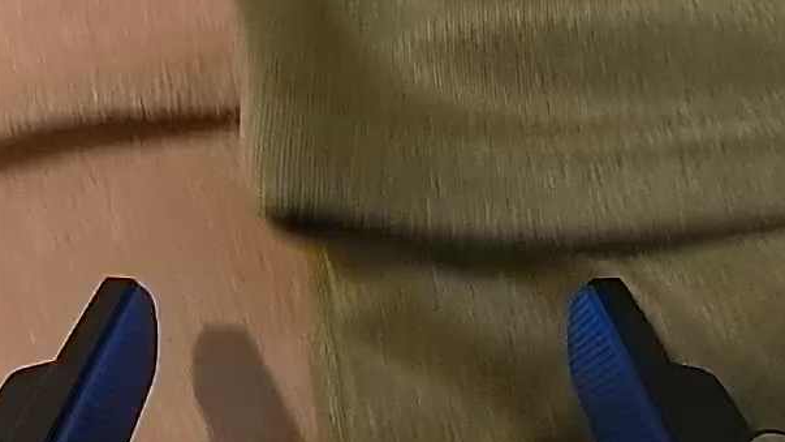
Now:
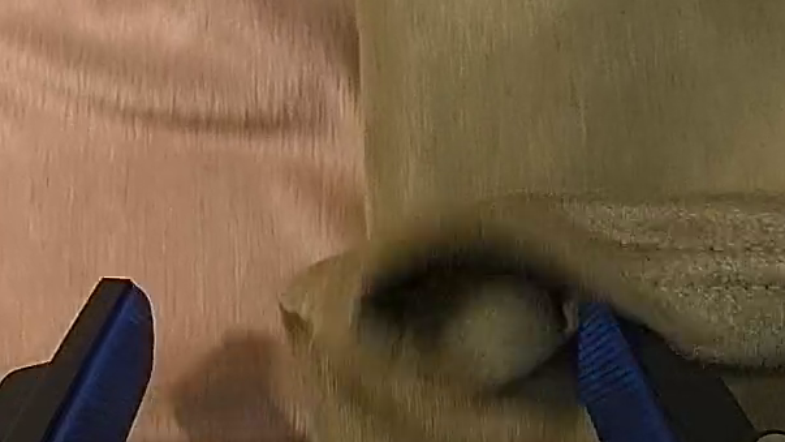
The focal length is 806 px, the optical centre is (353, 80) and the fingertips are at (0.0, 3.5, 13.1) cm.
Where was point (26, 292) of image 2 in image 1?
[19, 27]
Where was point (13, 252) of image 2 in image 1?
out of view
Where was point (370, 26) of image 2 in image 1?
out of view
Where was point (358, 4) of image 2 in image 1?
out of view
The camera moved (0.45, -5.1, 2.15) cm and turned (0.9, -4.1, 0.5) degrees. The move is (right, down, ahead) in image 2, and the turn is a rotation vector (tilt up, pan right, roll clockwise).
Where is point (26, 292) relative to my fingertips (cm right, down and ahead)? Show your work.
In image 1: (19, 27)
Lens distortion: too large to triangulate
Depth by eye: about 14.5 cm
Right of the camera: about -6.4 cm
Down from the camera: about 4.1 cm
Offset = (right, down, depth) - fingertips = (-6.4, 4.1, 14.5) - (0.0, 3.5, 13.1) = (-6.4, 0.6, 1.4) cm
Between the fingers? no
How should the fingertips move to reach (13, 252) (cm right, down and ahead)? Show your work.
In image 1: out of view, so can't triangulate
Depth by eye: about 14.9 cm
Right of the camera: about -6.8 cm
Down from the camera: about 3.4 cm
Offset = (right, down, depth) - fingertips = (-6.8, 3.4, 14.9) - (0.0, 3.5, 13.1) = (-6.8, -0.1, 1.8) cm
Between the fingers? no
